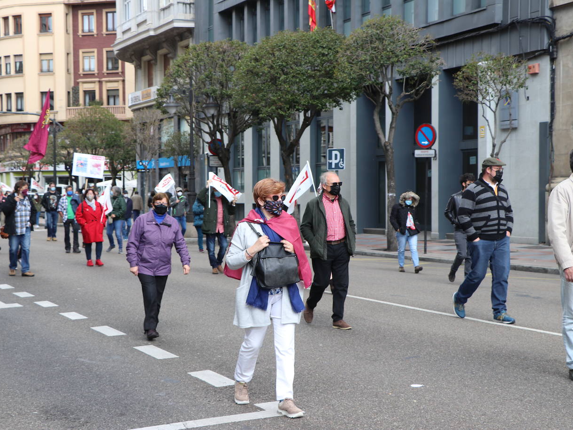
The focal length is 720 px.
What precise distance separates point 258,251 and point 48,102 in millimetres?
37196

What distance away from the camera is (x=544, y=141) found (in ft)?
67.5

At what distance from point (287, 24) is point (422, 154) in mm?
15121

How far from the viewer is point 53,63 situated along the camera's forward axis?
6344 cm

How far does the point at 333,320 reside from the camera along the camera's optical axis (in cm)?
823

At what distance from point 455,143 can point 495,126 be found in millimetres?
3940

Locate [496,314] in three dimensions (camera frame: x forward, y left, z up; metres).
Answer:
(8.42, -2.44, -1.16)

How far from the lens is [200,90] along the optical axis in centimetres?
2701

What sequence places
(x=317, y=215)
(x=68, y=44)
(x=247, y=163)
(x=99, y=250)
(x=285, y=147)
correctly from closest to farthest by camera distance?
(x=317, y=215), (x=99, y=250), (x=285, y=147), (x=247, y=163), (x=68, y=44)

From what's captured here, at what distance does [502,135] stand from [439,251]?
16.0 feet

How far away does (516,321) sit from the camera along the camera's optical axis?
338 inches

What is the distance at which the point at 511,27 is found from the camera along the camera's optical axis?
69.6ft

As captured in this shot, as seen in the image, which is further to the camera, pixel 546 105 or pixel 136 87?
pixel 136 87

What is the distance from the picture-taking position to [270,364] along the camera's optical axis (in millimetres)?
6448

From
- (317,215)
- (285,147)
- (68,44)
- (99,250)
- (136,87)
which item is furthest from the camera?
(68,44)

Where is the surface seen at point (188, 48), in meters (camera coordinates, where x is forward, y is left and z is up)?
(27.58, 3.74, 6.37)

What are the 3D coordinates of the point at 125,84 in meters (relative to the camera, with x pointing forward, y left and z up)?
(62.21, 13.91, 11.29)

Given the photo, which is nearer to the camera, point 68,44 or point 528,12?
point 528,12

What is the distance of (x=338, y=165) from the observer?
800 inches

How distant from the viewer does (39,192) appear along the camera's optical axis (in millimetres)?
39651

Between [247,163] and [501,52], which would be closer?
[501,52]

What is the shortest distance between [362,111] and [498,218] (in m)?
20.4

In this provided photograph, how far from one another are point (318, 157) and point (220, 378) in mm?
25342
